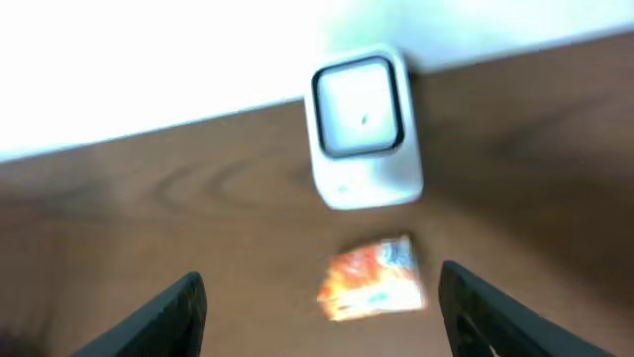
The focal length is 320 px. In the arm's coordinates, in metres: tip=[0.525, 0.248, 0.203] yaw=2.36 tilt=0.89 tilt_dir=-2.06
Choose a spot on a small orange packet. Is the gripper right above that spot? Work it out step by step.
Small orange packet: pixel (373, 280)
Spot straight below the gripper: (398, 310)
Offset right in the image ≈ -0.017 m
Offset up in the image ≈ 0.024 m
Image right, in the arm's axes = (cos(yaw), sin(yaw)) = (cos(2.36), sin(2.36)) = (-0.710, 0.704)
Image up, in the arm's axes = (-sin(yaw), cos(yaw)) = (-0.704, -0.710)
Move = offset right * image right + offset up * image up = -0.017 * (-0.710, 0.704) + 0.024 * (-0.704, -0.710) = (-0.005, -0.029) m
New position = tip + move = (0.525, 0.248) + (-0.005, -0.029) = (0.520, 0.219) m
Length of the move = sqrt((-0.005)^2 + (-0.029)^2) = 0.029 m
Lined up (within 0.02 m)? 0.029 >= 0.02, so no
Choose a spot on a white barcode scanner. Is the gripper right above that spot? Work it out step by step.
White barcode scanner: pixel (366, 126)
Spot straight below the gripper: (398, 310)
Offset right in the image ≈ -0.004 m
Offset up in the image ≈ 0.142 m
Image right, in the arm's axes = (cos(yaw), sin(yaw)) = (cos(2.36), sin(2.36)) = (-0.710, 0.704)
Image up, in the arm's axes = (-sin(yaw), cos(yaw)) = (-0.704, -0.710)
Move = offset right * image right + offset up * image up = -0.004 * (-0.710, 0.704) + 0.142 * (-0.704, -0.710) = (-0.097, -0.104) m
New position = tip + move = (0.525, 0.248) + (-0.097, -0.104) = (0.428, 0.144) m
Length of the move = sqrt((-0.097)^2 + (-0.104)^2) = 0.142 m
Lined up (within 0.02 m)? 0.142 >= 0.02, so no
